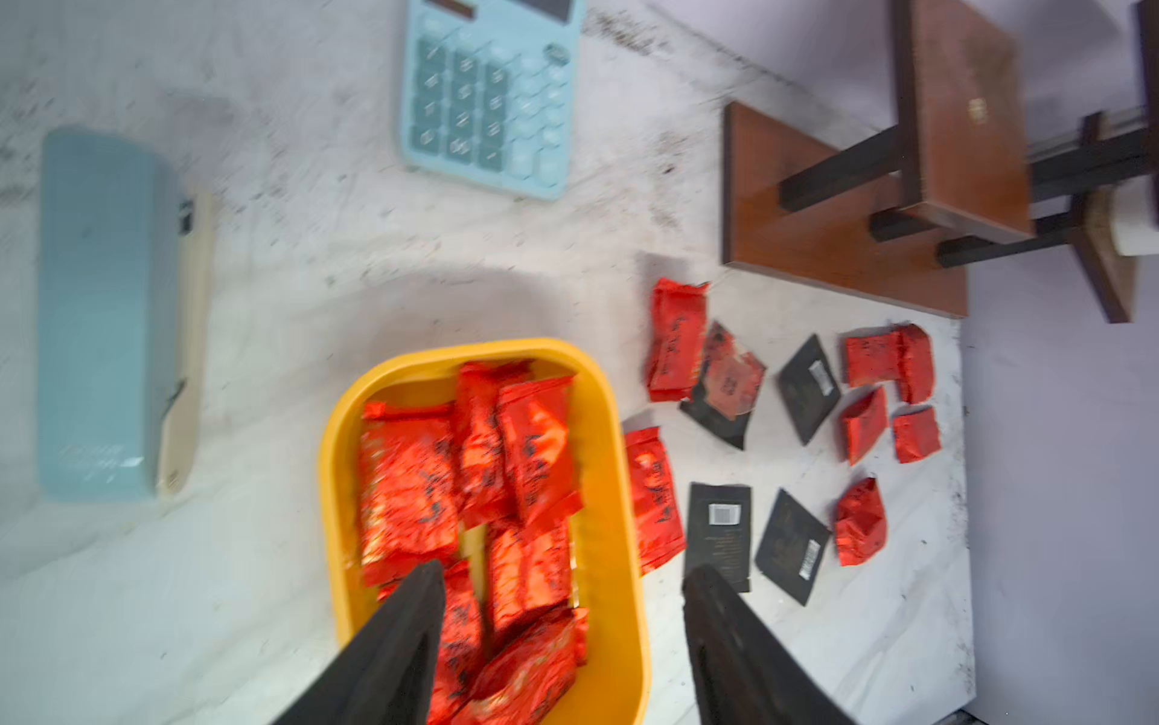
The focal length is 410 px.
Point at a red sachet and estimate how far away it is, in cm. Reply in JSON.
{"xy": [654, 494], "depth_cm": 32.7}
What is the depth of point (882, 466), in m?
0.50
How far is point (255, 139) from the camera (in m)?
0.24
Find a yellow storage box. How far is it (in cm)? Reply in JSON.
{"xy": [605, 698], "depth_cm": 26.7}
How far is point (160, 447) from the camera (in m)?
0.19
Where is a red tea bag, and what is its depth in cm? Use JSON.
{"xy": [533, 403], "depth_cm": 24.9}
